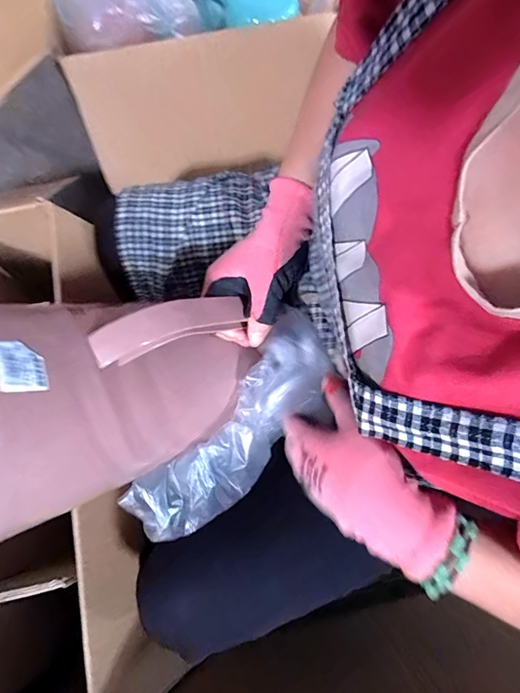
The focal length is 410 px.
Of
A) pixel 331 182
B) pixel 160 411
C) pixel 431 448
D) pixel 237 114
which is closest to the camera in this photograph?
pixel 431 448

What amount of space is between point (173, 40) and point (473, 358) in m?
0.519

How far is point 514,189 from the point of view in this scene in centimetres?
18.5

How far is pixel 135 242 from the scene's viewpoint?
420 millimetres

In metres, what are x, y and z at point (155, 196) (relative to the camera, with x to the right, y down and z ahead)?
(-0.108, -0.156, 0.424)

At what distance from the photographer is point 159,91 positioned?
51.8cm

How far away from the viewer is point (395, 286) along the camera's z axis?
221 mm

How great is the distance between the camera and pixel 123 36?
0.492 metres

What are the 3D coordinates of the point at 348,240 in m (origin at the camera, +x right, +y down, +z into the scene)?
(0.056, -0.067, 0.258)

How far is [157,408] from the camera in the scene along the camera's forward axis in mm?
324

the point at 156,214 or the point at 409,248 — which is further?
the point at 156,214

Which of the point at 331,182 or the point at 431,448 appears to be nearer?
the point at 431,448

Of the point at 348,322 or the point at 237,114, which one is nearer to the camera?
the point at 348,322

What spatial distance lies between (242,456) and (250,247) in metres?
0.174

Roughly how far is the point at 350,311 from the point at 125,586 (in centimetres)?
36.7

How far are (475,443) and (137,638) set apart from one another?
0.407 m

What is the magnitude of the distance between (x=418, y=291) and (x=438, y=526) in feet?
0.455

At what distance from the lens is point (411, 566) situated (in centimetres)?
24.7

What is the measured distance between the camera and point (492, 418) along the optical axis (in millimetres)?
190

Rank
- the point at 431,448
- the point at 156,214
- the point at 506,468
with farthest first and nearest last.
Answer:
the point at 156,214
the point at 431,448
the point at 506,468

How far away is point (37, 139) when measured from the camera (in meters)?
1.018

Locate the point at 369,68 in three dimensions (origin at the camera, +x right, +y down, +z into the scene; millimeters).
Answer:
(63, -160, 236)

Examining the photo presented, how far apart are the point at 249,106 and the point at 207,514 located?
1.699 feet
